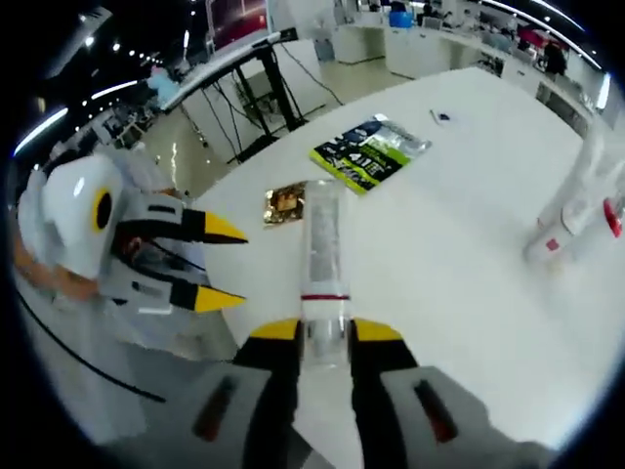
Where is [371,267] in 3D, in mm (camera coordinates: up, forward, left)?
(-38, 197, -46)

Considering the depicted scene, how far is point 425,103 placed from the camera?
13.30 inches

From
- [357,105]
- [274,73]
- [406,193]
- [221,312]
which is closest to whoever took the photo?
[221,312]

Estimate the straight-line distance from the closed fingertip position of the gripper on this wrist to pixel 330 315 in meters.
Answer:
0.03

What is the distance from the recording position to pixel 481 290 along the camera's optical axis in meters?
0.16

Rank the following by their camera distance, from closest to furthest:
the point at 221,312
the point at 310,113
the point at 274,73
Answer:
the point at 221,312, the point at 274,73, the point at 310,113

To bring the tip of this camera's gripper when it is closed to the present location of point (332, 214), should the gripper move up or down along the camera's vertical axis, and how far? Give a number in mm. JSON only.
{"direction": "up", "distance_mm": 65}

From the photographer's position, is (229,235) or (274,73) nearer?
(229,235)

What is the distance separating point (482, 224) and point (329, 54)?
428.8 cm

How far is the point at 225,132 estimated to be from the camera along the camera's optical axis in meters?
1.46

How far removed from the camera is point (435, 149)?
26.2 cm

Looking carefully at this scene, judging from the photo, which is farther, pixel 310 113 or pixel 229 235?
pixel 310 113

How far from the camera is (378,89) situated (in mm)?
2009

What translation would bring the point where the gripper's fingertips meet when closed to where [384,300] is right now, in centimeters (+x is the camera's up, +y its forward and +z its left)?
(-1.1, 5.1, -4.4)

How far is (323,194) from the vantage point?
0.14 metres

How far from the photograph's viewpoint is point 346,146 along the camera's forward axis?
29.1 cm

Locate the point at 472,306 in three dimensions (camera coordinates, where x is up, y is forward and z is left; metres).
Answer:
(-0.076, 0.153, -0.145)

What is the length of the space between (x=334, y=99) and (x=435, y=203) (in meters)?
2.31

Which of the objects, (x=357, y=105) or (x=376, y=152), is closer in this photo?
(x=376, y=152)

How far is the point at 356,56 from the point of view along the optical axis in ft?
8.66

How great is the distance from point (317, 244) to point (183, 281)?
10.9 centimetres

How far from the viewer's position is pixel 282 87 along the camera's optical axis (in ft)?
1.72

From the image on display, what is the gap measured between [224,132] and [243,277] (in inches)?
65.50

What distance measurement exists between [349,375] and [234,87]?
1.84 metres

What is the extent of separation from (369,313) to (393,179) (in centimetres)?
16.5

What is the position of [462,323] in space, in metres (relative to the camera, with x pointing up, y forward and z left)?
(-0.090, 0.148, -0.131)

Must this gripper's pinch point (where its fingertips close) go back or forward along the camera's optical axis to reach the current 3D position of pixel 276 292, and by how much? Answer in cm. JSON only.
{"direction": "forward", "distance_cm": 7.5}
